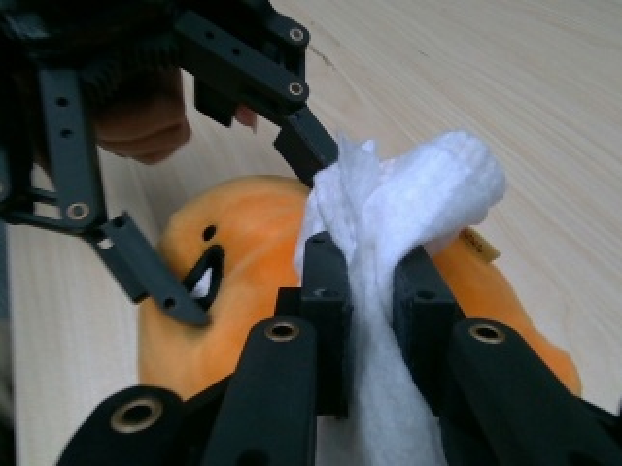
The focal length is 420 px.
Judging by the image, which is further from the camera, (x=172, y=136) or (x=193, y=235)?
(x=172, y=136)

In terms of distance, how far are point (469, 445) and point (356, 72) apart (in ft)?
1.119

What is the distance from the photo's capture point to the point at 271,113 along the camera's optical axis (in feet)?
0.489

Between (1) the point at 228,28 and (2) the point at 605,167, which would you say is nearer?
(1) the point at 228,28

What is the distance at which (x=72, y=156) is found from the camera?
121 mm

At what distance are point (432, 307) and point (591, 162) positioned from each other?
0.267 m

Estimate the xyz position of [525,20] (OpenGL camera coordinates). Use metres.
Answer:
(0.210, 0.208, -0.407)

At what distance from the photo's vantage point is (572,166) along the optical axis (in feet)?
0.893

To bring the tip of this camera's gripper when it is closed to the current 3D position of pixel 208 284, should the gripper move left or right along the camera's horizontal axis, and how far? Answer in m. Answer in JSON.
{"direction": "left", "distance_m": 0.040}

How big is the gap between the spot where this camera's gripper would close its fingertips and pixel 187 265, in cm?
5.7

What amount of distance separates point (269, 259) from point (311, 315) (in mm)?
33

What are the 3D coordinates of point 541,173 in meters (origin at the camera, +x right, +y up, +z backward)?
(0.148, 0.038, -0.269)

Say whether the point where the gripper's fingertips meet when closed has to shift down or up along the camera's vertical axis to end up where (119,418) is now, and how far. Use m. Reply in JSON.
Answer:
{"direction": "down", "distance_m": 0.018}

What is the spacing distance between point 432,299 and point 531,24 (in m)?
0.438

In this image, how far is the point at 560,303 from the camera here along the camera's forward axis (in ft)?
0.682

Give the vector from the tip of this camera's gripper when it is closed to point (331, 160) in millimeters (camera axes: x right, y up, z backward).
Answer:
(-3, 32, -34)

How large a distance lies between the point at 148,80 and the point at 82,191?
63 millimetres

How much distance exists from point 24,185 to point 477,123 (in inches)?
11.12

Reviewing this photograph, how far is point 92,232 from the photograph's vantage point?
121mm

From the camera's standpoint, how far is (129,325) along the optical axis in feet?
0.697

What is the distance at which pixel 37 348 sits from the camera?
20.7 centimetres

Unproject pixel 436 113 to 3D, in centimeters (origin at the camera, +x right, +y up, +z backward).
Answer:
(9.4, 9.0, -31.5)

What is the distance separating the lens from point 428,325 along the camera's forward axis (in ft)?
0.238

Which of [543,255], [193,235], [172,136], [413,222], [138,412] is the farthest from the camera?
[543,255]

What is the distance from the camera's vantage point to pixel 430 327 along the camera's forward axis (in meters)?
0.073

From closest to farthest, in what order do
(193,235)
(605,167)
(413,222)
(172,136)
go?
1. (413,222)
2. (193,235)
3. (172,136)
4. (605,167)

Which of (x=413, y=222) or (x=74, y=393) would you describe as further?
(x=74, y=393)
